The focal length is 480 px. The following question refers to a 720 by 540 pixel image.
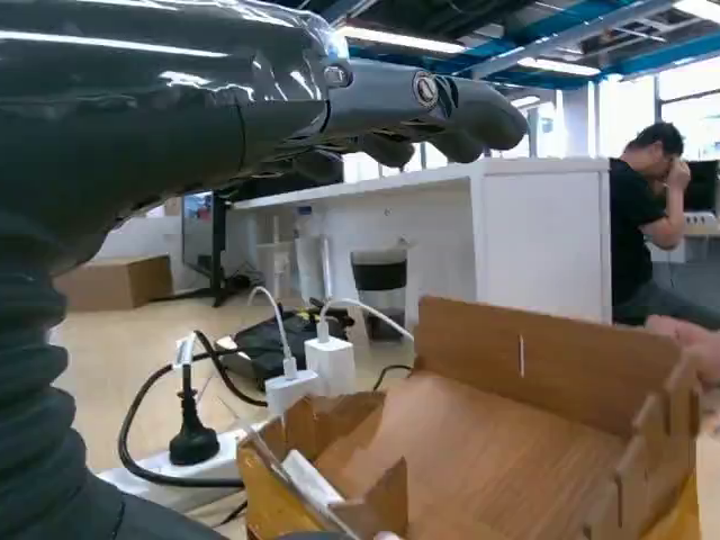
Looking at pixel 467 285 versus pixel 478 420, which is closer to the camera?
pixel 478 420

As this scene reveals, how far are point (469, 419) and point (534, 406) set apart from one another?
4.2 centimetres

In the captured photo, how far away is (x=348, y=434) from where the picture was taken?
34.2 cm

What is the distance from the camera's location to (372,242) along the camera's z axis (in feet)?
3.219

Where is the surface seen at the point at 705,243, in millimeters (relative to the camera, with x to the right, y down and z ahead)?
(1741, -134, 2272)

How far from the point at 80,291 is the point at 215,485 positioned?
1189 mm

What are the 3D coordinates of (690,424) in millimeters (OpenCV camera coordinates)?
(154, 72, 211)

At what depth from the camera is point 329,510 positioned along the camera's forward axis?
8.81 inches

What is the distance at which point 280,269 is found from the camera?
1255mm

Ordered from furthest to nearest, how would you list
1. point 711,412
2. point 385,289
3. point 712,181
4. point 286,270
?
point 712,181 → point 286,270 → point 385,289 → point 711,412

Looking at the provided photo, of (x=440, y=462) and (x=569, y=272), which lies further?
(x=569, y=272)

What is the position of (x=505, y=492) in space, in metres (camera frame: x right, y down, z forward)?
(0.076, 0.116, 0.244)

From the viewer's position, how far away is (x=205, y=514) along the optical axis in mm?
354

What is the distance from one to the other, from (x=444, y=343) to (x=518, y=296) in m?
0.160

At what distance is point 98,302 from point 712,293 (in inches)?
102.31

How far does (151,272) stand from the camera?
1.440 meters

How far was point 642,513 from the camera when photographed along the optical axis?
7.37 inches

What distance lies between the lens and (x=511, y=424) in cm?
28.4

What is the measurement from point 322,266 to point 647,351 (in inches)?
38.52

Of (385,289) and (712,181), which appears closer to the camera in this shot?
(385,289)

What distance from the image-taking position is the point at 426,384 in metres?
0.358

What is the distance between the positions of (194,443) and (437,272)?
0.525m

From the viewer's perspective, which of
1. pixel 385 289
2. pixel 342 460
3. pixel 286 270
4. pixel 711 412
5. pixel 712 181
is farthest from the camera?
pixel 712 181
